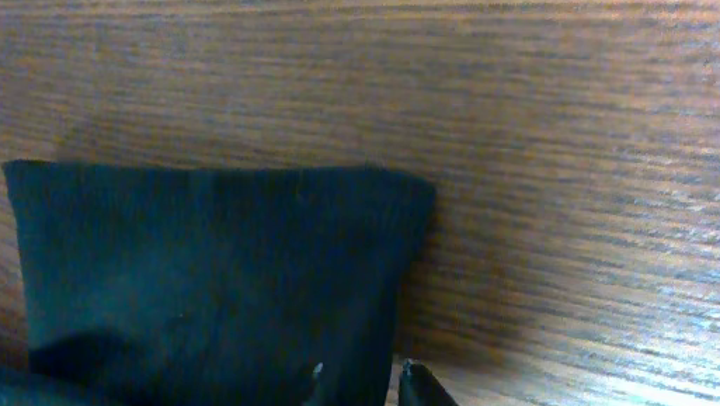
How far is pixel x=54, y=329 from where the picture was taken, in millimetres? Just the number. 143
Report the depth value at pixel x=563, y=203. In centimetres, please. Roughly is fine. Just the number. 9
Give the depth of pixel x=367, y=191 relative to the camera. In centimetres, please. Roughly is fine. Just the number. 11
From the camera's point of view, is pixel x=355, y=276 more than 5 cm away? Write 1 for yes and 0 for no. 1
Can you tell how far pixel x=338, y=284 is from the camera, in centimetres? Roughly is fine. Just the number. 11
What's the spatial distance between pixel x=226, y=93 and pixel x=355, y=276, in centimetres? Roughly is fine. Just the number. 6
